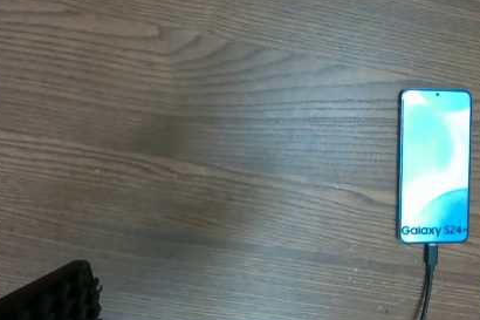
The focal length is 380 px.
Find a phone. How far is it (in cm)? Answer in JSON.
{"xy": [434, 108], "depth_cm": 38.6}
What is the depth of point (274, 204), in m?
0.379
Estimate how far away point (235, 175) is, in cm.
37.4
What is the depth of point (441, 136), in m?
0.388
